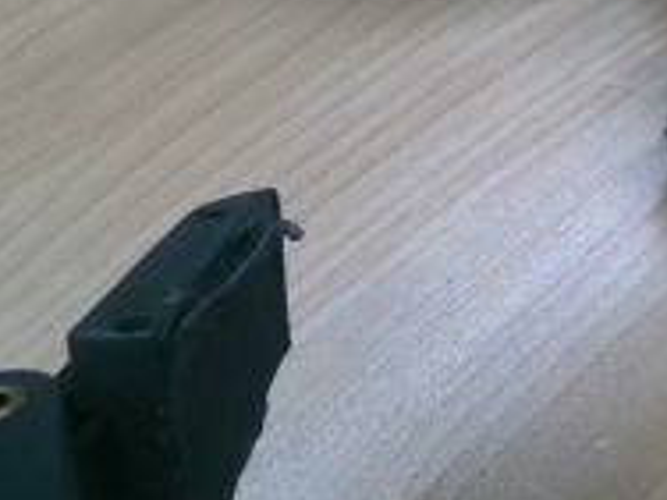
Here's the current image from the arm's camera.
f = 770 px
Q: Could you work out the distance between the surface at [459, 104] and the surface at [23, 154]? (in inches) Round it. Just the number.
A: 4
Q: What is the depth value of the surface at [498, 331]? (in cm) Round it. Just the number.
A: 14
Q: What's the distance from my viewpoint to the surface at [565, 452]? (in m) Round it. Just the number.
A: 0.13
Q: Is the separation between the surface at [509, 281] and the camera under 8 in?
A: Yes
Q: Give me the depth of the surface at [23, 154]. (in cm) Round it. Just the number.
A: 20
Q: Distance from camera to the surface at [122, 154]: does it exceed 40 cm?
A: No
